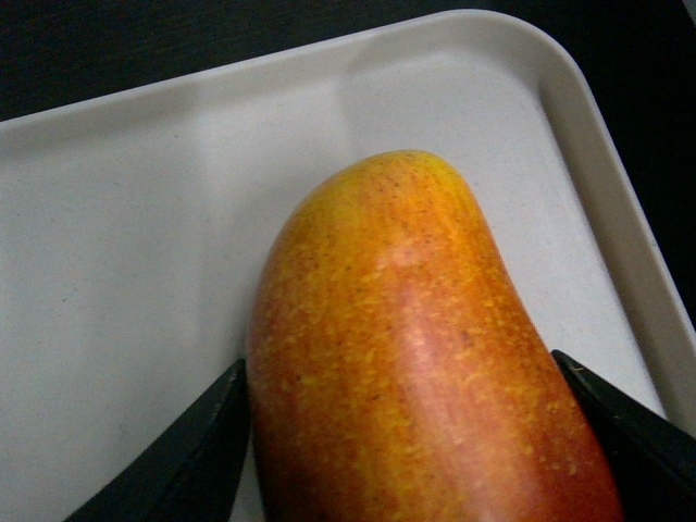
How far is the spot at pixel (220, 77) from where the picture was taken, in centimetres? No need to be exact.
13 centimetres.
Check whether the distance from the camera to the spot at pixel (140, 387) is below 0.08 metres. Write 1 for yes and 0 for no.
0
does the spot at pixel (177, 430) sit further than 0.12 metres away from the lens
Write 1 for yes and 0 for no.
0
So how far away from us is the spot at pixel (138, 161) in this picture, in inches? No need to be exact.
5 inches.
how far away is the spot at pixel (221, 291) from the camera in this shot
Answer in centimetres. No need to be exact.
12 centimetres.
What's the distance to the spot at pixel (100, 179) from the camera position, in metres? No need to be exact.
0.13 metres.
